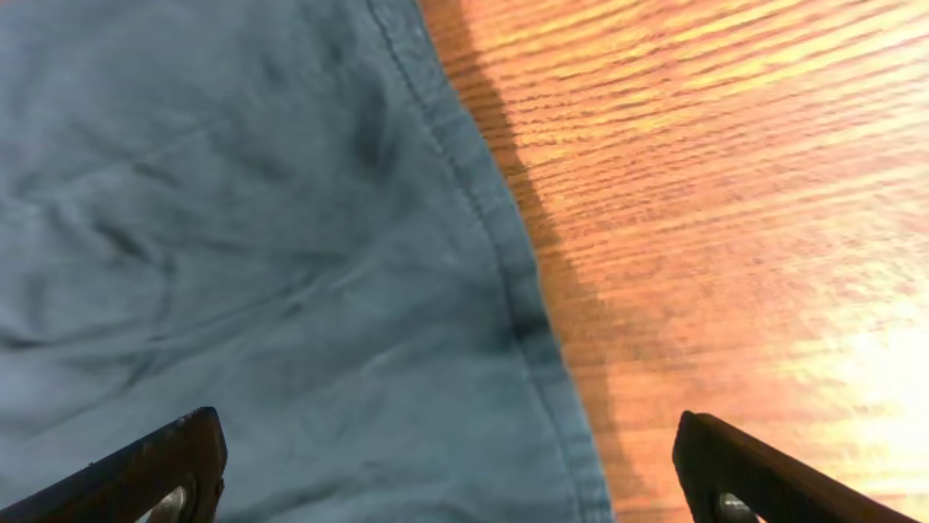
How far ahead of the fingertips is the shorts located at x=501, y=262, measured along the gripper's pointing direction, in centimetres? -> 6.2 cm.
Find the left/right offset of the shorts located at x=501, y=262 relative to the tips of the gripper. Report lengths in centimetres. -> Right 1.3 cm.
